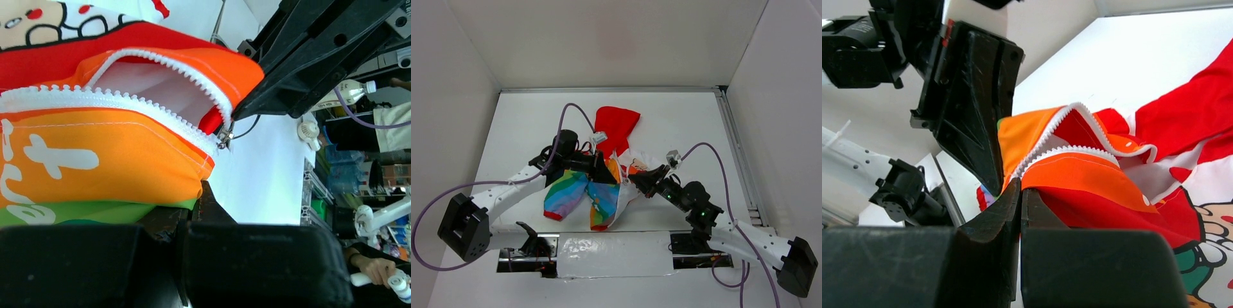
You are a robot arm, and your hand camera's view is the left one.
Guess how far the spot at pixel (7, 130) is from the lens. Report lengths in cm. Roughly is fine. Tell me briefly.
Measured from the camera, the spot at pixel (7, 130) is 10cm away.
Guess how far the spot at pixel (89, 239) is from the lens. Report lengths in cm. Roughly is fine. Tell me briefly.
Measured from the camera, the spot at pixel (89, 239) is 3cm away.
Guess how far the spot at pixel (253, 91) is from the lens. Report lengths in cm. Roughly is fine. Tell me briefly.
Measured from the camera, the spot at pixel (253, 91) is 15cm away.
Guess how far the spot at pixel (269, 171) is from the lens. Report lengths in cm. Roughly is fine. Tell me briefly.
Measured from the camera, the spot at pixel (269, 171) is 63cm away.
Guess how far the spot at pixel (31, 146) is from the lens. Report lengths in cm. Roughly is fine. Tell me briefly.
Measured from the camera, the spot at pixel (31, 146) is 10cm away.
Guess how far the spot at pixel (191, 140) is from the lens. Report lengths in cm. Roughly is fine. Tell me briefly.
Measured from the camera, the spot at pixel (191, 140) is 12cm away.
